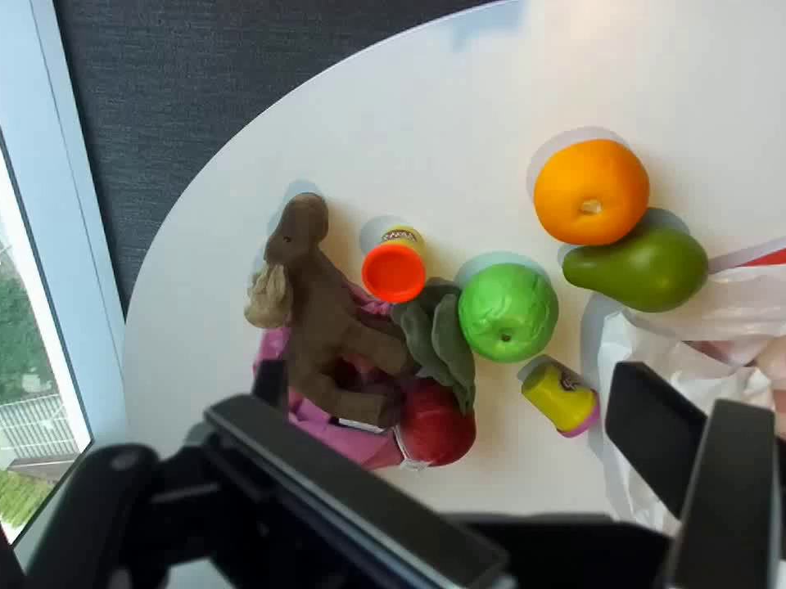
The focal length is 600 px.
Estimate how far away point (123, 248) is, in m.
1.63
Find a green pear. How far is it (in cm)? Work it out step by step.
Pixel: (641, 265)
Edges: (620, 303), (654, 220)
Apparent size = √((654 - 620)² + (303 - 220)²) = 90 px
True size ≈ 6.6 cm
Distance from the camera = focal length · true size / apparent size = 600 · 6.6 / 90 = 44.0 cm
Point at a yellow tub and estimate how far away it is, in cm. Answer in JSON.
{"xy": [555, 397], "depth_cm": 52.8}
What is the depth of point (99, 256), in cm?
165.0
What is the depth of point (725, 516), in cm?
8.5
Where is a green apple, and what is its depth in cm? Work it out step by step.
Pixel: (507, 316)
Edges: (458, 312), (557, 312)
Apparent size = 557 - 458 = 99 px
True size ≈ 7.5 cm
Distance from the camera = focal length · true size / apparent size = 600 · 7.5 / 99 = 45.5 cm
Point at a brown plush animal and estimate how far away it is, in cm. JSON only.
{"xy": [318, 326], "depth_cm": 51.1}
